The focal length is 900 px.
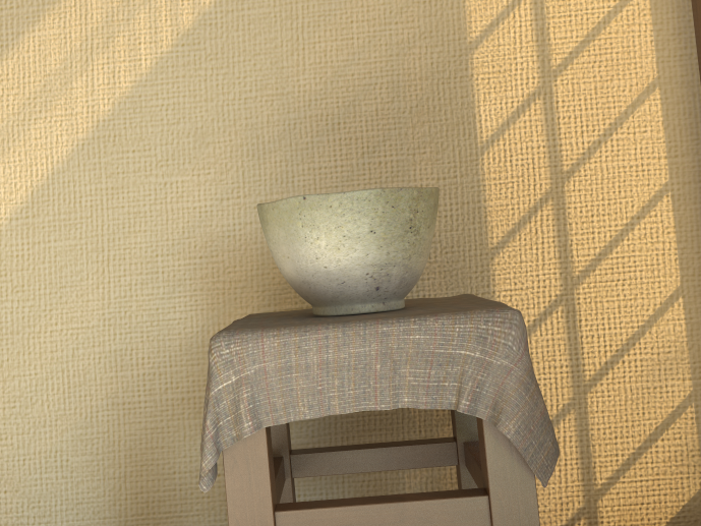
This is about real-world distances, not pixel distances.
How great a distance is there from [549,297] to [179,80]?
3.40ft

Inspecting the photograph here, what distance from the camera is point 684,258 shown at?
2.19m

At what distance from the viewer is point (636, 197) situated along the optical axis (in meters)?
2.18

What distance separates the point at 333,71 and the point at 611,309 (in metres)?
0.87

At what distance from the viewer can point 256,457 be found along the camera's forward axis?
1.53 metres

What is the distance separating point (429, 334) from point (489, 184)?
2.49 feet

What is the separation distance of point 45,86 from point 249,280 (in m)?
0.70

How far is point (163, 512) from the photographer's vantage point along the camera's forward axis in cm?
218

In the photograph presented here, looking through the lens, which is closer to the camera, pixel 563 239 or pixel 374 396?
pixel 374 396

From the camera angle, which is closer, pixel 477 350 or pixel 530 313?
pixel 477 350

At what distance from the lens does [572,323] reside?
2.19 meters

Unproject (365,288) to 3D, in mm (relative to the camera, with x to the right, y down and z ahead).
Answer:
(27, 46, 1659)

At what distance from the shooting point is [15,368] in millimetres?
2179

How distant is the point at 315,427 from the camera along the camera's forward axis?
218 cm

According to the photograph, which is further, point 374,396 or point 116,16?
point 116,16

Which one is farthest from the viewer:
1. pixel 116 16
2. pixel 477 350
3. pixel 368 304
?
pixel 116 16

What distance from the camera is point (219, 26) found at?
217cm

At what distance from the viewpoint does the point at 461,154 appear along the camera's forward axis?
2.18m

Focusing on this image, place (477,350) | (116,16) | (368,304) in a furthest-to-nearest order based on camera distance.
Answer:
(116,16), (368,304), (477,350)

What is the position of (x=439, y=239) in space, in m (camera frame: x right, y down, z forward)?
(0.21, -0.06, 2.18)

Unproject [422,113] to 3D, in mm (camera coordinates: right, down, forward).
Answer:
(174, -362, 2180)

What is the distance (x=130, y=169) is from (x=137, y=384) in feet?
1.72

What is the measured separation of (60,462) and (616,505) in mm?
1327
